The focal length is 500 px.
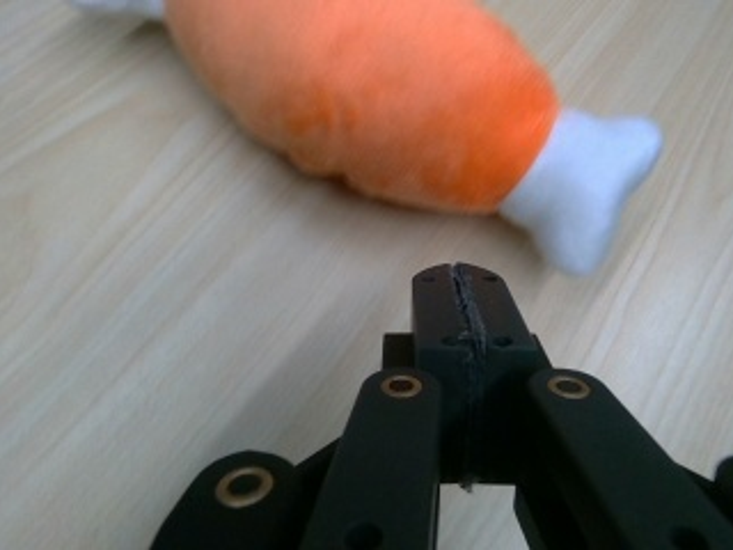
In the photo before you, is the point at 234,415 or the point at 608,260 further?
the point at 608,260

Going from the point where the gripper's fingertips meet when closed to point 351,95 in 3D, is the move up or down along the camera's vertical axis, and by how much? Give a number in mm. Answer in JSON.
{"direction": "up", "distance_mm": 55}

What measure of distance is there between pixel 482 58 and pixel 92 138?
0.130 meters

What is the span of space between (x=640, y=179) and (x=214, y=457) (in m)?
0.144

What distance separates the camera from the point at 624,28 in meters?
0.203

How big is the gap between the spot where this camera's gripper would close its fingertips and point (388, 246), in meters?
0.056

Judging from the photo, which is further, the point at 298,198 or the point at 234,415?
the point at 298,198

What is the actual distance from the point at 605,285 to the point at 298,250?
0.337 ft

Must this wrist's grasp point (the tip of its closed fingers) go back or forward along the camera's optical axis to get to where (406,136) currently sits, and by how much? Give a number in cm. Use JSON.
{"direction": "forward", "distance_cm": 2.0}

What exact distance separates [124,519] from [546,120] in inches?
6.07

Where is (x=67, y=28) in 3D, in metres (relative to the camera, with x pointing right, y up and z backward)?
(-0.108, 0.090, -0.190)

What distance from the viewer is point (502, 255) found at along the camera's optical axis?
16.4 cm

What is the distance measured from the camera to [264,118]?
14.5cm

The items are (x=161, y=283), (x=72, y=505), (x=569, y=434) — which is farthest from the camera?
(x=161, y=283)

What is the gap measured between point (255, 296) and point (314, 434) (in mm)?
45

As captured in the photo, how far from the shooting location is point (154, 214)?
0.165 metres

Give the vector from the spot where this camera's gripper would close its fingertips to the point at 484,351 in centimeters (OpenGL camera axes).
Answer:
(0.0, -0.5, 3.3)

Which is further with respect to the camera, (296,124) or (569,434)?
(296,124)

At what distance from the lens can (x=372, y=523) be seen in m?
0.049

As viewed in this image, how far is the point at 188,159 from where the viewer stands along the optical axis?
172 mm

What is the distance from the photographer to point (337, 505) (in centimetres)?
5.2

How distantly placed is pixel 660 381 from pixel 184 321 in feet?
0.489

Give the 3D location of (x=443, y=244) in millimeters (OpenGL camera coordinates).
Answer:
(26, 10, -165)

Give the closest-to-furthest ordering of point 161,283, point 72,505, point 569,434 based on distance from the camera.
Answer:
point 569,434 < point 72,505 < point 161,283

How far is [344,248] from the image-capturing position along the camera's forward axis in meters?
0.163

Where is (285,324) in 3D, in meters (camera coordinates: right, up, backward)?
(-0.024, -0.015, -0.154)

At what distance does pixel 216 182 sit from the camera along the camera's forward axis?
17.0 centimetres
